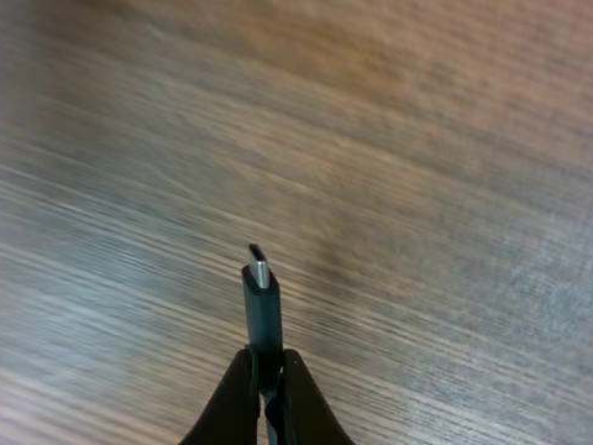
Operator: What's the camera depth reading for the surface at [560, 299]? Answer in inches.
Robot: 4.8 inches
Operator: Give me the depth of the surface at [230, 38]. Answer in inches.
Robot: 4.2 inches
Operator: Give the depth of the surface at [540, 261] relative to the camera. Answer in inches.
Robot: 4.7 inches
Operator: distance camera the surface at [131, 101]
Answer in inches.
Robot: 4.4 inches
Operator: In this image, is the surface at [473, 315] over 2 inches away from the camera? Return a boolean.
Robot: True
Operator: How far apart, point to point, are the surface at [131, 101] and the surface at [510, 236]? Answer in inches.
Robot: 4.5 inches
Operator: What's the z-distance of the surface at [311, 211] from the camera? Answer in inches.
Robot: 4.6 inches
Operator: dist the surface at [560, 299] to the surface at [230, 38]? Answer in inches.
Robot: 4.7 inches
